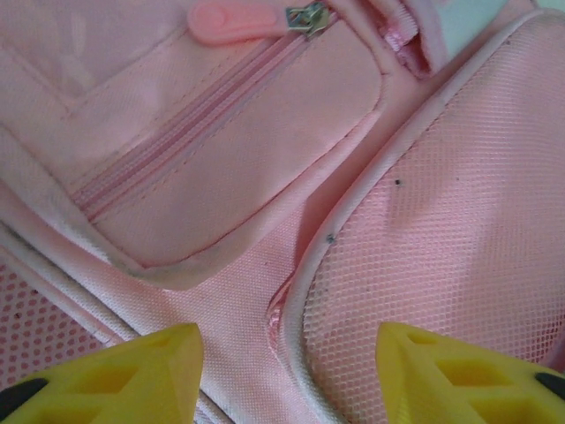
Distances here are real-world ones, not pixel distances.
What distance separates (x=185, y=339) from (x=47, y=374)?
0.03m

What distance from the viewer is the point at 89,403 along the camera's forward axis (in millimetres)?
59

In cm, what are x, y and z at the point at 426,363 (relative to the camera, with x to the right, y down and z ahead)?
(2.8, 3.0, 6.8)

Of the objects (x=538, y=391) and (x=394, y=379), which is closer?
(x=538, y=391)

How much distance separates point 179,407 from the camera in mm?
77

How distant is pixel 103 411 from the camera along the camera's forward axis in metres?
0.06

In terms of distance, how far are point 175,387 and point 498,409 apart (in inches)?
2.44

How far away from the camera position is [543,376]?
63 mm

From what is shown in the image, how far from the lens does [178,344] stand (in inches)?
3.08

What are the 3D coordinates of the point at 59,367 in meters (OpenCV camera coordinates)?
(-0.045, 0.031, 0.069)

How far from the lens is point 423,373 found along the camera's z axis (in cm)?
6.5

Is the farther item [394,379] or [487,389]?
[394,379]

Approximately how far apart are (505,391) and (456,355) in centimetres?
1.3

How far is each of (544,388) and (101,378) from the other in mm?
83

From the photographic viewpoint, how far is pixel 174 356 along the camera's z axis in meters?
0.07

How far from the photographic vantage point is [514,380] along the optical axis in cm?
6.2
